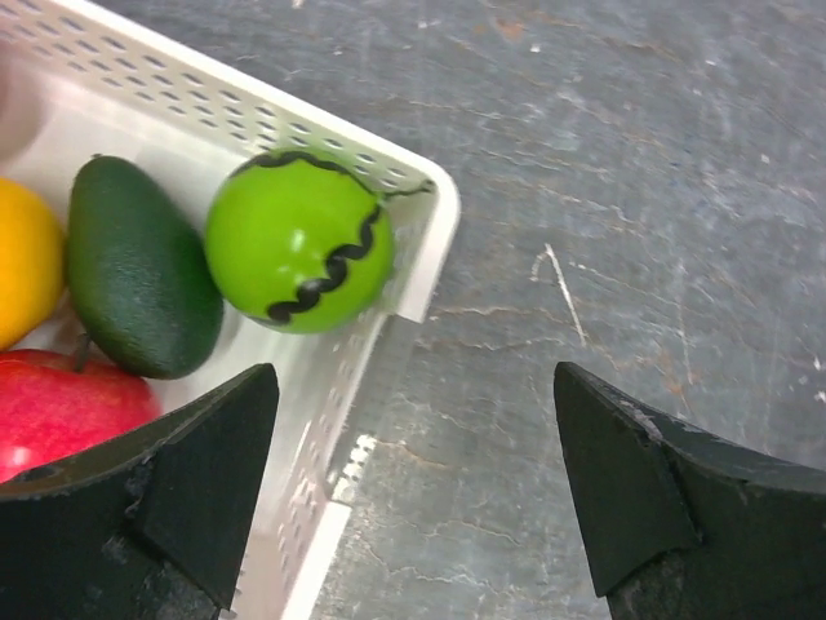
Compared with the fingertips, the white lattice basket located at x=93, y=83 sits off to the side by 15 cm to the left.
To reach the orange fruit located at x=32, y=238, the hand has to go left.
To reach the green fruit located at x=147, y=302, the hand has to go left.
Along the gripper's pointing direction, the orange fruit located at x=32, y=238 lies ahead of the fingertips by 7 cm.
In the pointing direction, the distance still to close between the jaws and the white lattice basket located at x=93, y=83 is 15 cm.
Projected onto the approach axis, the distance from the fingertips to the green fruit located at x=147, y=302 comes to 5 cm.
